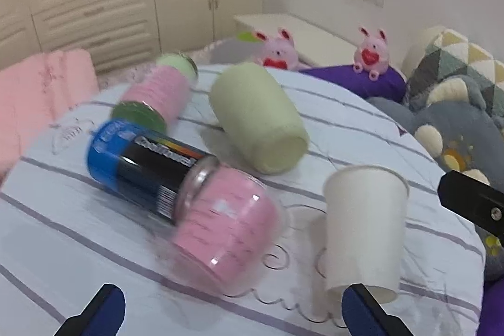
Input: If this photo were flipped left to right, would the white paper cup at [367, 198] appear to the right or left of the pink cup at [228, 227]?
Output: left
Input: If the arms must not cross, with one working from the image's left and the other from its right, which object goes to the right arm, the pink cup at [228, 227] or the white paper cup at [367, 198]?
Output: the white paper cup
